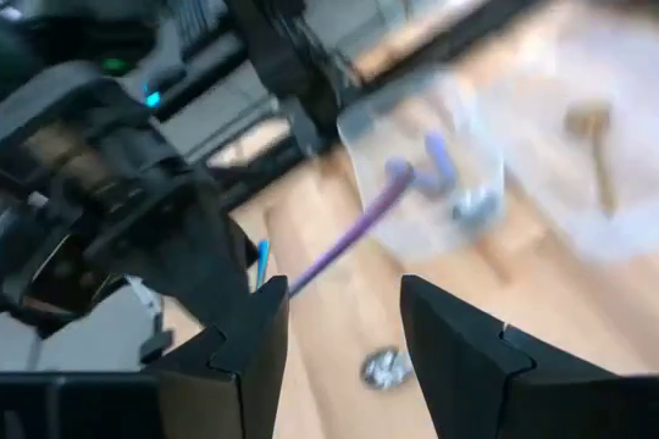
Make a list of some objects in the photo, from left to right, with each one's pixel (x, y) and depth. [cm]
- silver metal object: [386, 368]; 37.0 cm
- clear plastic container: [396, 121]; 57.8 cm
- purple plastic object: [435, 185]; 46.9 cm
- silver metal object: [474, 209]; 41.6 cm
- wooden mallet: [590, 122]; 41.6 cm

